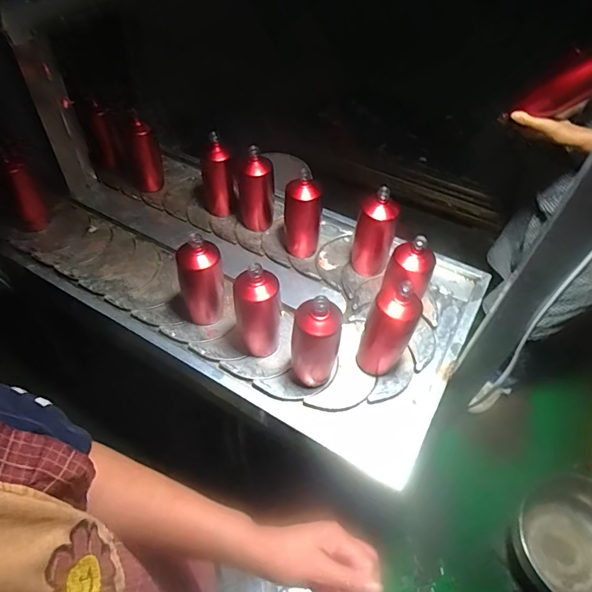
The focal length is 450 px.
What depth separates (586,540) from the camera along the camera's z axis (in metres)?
1.248

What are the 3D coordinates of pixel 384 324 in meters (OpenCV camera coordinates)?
(0.150, 0.049, 0.754)

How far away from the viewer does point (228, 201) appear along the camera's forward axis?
3.621 ft

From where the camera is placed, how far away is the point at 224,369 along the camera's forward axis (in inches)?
33.04

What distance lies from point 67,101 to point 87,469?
109.4 cm

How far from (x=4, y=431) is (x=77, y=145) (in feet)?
3.857

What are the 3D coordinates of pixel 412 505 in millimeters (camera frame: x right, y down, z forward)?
(355, 640, 1365)

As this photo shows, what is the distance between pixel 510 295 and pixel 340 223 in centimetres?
54.4

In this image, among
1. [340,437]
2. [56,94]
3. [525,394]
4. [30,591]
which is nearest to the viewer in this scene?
[30,591]

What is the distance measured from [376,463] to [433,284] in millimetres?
446

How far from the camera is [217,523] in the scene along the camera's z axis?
41.9 cm

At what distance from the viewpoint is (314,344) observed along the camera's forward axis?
2.543ft

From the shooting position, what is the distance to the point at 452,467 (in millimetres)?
1369

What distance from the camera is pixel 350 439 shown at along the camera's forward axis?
77.7cm

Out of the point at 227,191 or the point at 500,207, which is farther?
the point at 500,207

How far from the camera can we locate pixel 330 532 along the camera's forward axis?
431mm

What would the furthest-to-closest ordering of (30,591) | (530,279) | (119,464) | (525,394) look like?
(525,394) > (530,279) > (119,464) > (30,591)

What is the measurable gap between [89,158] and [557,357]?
178.7 centimetres

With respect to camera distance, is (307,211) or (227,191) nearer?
(307,211)

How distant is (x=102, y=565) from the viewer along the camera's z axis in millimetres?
263

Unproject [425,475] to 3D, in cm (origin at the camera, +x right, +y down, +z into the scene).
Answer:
(40.2, 55.6, 138.8)

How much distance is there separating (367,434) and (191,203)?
2.327ft

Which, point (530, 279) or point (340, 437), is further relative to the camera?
point (340, 437)
